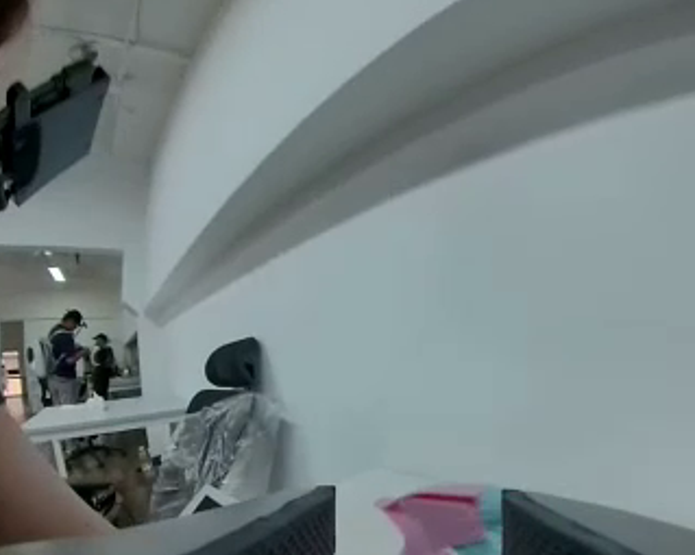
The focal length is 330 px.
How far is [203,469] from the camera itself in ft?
2.797

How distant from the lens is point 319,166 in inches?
32.62

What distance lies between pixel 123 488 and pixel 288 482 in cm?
282.2

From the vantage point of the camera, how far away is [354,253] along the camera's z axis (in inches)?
29.71

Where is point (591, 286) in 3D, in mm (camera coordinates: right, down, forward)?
(315, 2, 357)

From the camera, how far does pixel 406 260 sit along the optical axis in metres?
0.627

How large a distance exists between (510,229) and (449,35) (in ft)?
1.021

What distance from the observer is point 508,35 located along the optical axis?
0.417m

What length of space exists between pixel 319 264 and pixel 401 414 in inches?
17.23

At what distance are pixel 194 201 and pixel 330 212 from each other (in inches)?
30.70

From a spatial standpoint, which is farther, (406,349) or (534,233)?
(406,349)

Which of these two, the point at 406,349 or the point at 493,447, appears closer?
the point at 493,447

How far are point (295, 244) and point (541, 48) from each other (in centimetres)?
75.6

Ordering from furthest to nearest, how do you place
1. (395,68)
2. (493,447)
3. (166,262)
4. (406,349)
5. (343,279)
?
(166,262)
(343,279)
(406,349)
(395,68)
(493,447)

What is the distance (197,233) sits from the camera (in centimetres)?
125.8

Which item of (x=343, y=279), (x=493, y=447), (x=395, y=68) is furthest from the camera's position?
(x=343, y=279)

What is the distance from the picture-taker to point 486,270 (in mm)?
487

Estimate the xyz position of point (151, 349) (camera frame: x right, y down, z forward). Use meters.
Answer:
(-2.007, 0.665, 3.160)

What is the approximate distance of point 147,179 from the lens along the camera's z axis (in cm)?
345.9

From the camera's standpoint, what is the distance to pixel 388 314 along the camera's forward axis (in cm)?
65.3

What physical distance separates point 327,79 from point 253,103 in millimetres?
401

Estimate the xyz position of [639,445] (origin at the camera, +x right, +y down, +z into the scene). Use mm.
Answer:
(359, 203, 275)

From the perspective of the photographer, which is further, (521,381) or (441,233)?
(441,233)
